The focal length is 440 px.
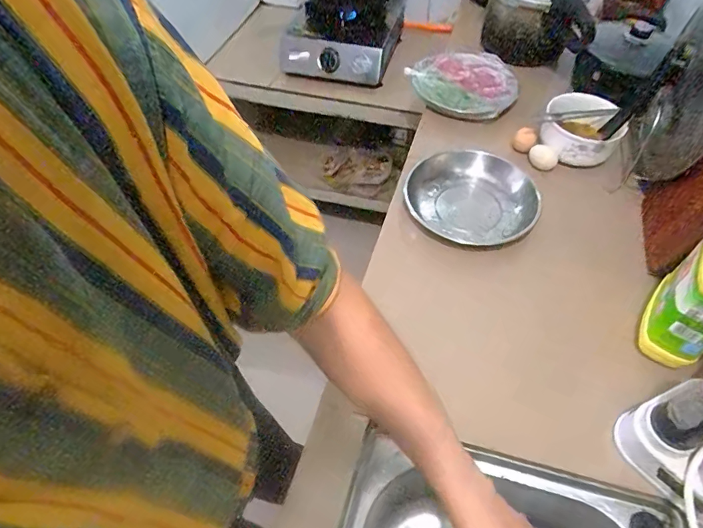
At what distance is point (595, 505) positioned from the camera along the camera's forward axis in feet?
1.602

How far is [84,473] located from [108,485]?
20mm

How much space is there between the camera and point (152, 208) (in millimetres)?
250

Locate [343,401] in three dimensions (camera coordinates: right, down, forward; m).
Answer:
(-0.009, 0.171, 0.540)

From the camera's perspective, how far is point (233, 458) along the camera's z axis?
34.8 centimetres

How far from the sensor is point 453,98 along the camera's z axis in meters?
0.891

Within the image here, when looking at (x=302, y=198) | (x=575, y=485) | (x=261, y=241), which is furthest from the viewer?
(x=575, y=485)

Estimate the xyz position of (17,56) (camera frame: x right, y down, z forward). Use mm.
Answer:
(-132, -82, 187)

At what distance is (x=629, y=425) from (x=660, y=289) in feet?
0.638

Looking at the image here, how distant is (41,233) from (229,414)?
198mm

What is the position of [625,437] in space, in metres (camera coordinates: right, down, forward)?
(0.335, 0.212, 0.505)

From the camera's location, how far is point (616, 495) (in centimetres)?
49.3

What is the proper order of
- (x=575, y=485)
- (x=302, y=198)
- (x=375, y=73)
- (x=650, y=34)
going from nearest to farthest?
(x=302, y=198)
(x=575, y=485)
(x=650, y=34)
(x=375, y=73)

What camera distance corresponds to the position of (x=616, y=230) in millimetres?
774

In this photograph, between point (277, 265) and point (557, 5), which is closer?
point (277, 265)

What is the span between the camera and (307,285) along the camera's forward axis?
1.057 feet

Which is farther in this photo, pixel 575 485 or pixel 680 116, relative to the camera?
pixel 680 116

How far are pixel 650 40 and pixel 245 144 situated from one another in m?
0.956

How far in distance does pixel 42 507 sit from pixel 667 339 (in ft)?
2.086

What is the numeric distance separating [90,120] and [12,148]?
0.035 metres

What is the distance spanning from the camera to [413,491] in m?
0.597

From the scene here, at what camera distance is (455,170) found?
2.661 ft

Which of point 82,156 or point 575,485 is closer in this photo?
point 82,156
